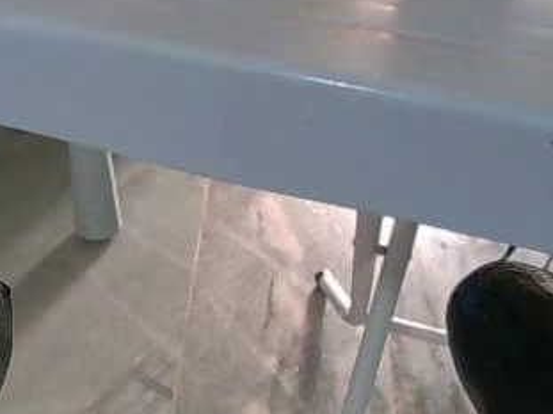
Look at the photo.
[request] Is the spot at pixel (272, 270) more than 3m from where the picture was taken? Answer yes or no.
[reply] no
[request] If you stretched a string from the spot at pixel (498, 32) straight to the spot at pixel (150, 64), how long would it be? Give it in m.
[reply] 0.108m
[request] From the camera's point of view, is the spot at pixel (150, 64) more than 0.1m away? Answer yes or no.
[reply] yes
